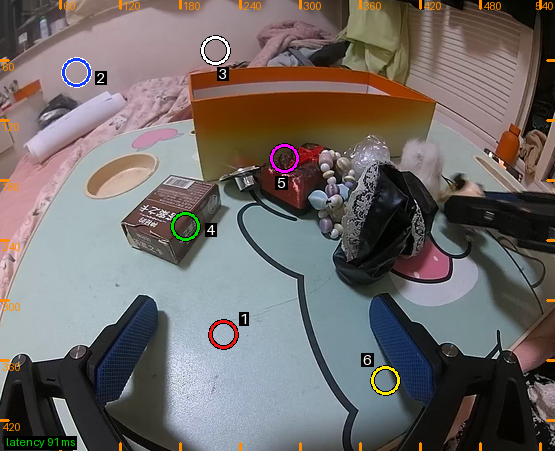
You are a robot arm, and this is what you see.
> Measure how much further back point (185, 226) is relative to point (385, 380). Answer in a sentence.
It's 1.6 inches deeper.
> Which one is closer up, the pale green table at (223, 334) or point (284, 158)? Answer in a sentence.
The closer one is the pale green table at (223, 334).
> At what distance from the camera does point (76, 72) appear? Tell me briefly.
Close to 33.3 inches.
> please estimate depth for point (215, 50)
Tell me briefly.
Approximately 42.7 inches.
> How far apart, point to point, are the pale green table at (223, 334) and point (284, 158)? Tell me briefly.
Best guess: 4.6 inches.
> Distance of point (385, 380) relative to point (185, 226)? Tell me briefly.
5.0 inches
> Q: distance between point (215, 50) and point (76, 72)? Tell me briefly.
Straight line: 32.1 inches.
